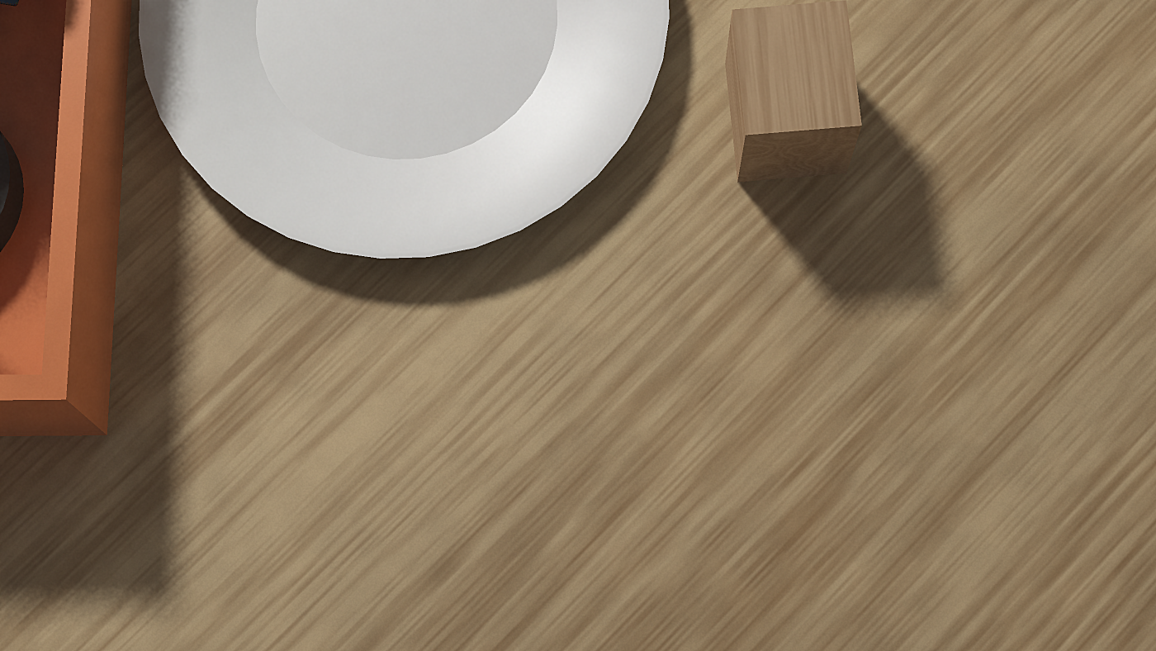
- How far away from the viewer does the block near (792, 91) sit?
[A] 95 centimetres
[B] 194 centimetres
- A
- Find the distance between point (88, 27) and the block near (792, 91).
[A] 33 centimetres
[B] 3 centimetres
[C] 7 centimetres
[D] 15 centimetres
- A
- Work out how far point (233, 601) is from the camera's viewpoint.
[A] 96 centimetres
[B] 146 centimetres
[C] 63 centimetres
- A
- depth of point (361, 80)
[A] 102 centimetres
[B] 254 centimetres
[C] 65 centimetres
[D] 161 centimetres
- A
- What depth would a depth sensor at the camera report for point (577, 72)?
[A] 101 centimetres
[B] 47 centimetres
[C] 220 centimetres
- A
- Find the distance between point (512, 226) and the camera.
[A] 185 centimetres
[B] 348 centimetres
[C] 52 centimetres
[D] 98 centimetres
- D
